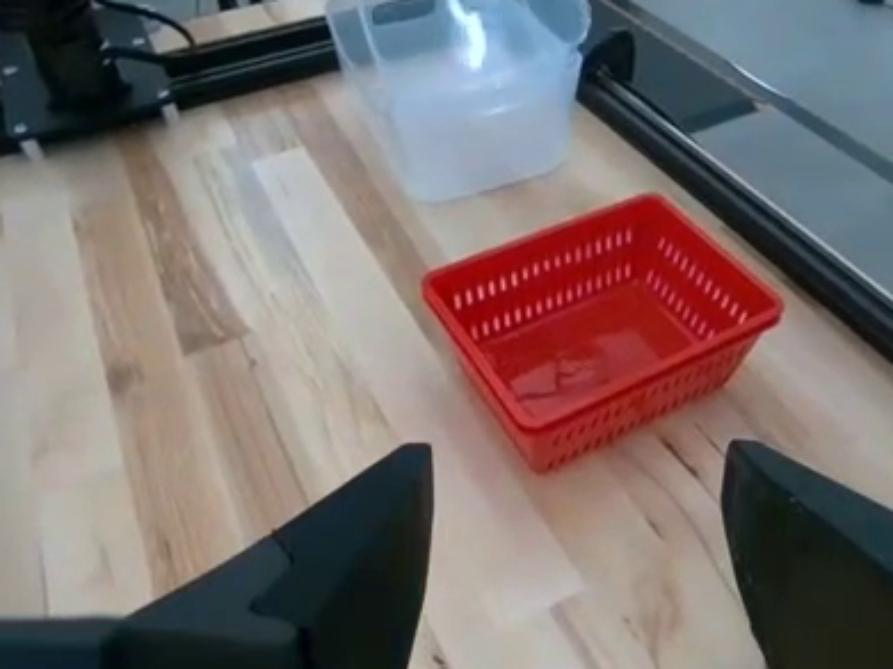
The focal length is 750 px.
> how far ahead along the gripper direction is the red basket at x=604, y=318
(Unit: inches)
roughly 13.0 in
> Which way should I jog the tool to line it up with the red basket, left or right?
right
